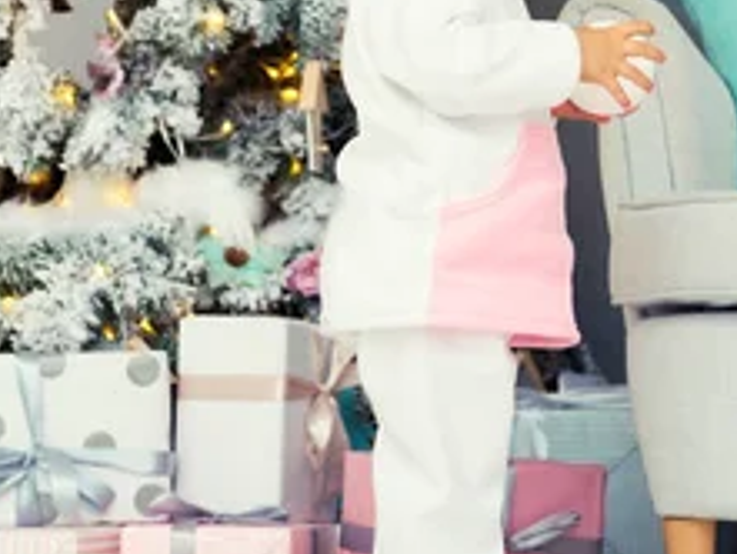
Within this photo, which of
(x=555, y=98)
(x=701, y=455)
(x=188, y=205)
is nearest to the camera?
(x=555, y=98)

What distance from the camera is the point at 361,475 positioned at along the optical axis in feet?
7.53

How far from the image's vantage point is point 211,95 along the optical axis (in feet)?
9.02

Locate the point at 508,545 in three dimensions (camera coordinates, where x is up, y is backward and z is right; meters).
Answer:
(-0.26, -2.26, 0.14)

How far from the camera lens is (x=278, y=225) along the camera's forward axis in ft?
8.91

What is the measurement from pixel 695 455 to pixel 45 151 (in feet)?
3.10

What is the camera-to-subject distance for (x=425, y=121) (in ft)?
5.98

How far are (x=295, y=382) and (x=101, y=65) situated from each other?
0.50 metres

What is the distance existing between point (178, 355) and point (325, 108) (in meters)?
0.35

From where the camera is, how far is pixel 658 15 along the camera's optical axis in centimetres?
231

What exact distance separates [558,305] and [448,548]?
21 cm

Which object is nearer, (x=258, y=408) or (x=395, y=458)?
(x=395, y=458)

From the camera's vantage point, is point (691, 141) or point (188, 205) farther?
point (188, 205)

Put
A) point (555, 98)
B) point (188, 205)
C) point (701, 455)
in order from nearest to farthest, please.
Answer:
point (555, 98) → point (701, 455) → point (188, 205)

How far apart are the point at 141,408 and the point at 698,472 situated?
0.63 meters

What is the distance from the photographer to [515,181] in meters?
1.83

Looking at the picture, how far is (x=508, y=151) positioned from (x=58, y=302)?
2.94 feet

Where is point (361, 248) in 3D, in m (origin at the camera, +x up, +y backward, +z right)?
(0.02, -1.83, -0.01)

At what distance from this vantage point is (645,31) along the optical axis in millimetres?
1727

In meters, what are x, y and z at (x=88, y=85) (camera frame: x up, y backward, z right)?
(0.23, -2.73, -0.33)

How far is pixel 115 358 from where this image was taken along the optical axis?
94.4 inches

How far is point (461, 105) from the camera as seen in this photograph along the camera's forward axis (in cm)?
177

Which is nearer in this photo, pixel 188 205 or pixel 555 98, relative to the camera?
pixel 555 98
